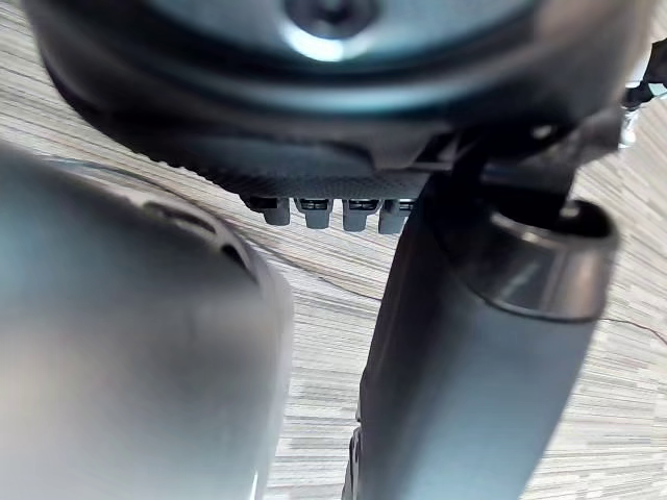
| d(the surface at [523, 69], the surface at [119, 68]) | 57 millimeters. |
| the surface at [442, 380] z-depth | 50 millimeters. |
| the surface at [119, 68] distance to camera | 45 millimeters. |
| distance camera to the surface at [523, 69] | 42 millimeters. |
